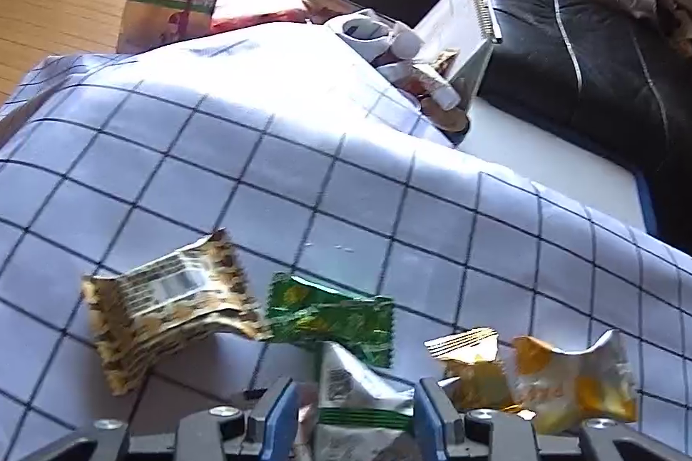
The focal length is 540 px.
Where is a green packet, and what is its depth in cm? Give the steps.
Position in the image: (333, 315)
Endpoints: (266, 304), (394, 335)
Span in the image = √((394 - 266)² + (335 - 304)²) = 132 px
Actual span ≈ 5.7 cm
Depth = focal length · actual span / span in the image = 540 · 5.7 / 132 = 23.3 cm
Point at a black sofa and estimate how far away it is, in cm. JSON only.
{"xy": [601, 76], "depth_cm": 106.9}
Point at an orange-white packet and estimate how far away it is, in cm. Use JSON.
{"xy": [572, 380], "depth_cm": 24.1}
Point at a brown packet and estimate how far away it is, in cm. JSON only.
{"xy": [168, 309], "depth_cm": 19.8}
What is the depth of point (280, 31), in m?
0.467
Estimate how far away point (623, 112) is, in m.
1.017
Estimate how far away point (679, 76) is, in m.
1.250
